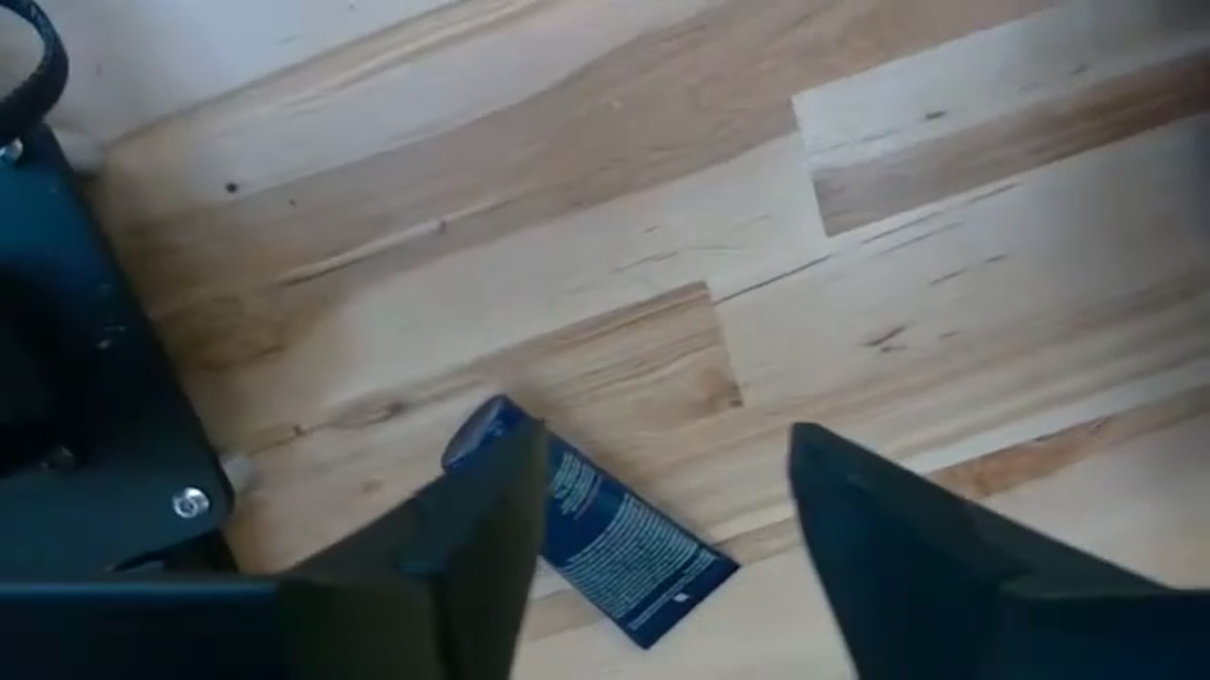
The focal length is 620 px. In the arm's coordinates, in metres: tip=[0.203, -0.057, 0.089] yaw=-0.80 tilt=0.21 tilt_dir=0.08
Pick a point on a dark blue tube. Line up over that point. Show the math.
Dark blue tube: pixel (588, 524)
Where the gripper would land: (600, 348)
Gap right in the picture ≈ -0.006 m
Gap up in the picture ≈ -0.058 m
Picture right, in the arm's axes = (cos(yaw), sin(yaw)) = (cos(-0.80), sin(-0.80)) = (0.697, -0.717)
Picture up, in the arm's axes = (-sin(yaw), cos(yaw)) = (0.717, 0.697)
Move = gap right × picture right + gap up × picture up = -0.006 × (0.697, -0.717) + (-0.058) × (0.717, 0.697) = (-0.046, -0.036) m
New position = tip + move = (0.203, -0.057) + (-0.046, -0.036) = (0.157, -0.093) m
Distance to move = √((-0.046)² + (-0.036)²) = 0.058 m
Lined up before the move (within 0.02 m)? 0.058 ≥ 0.02, so no
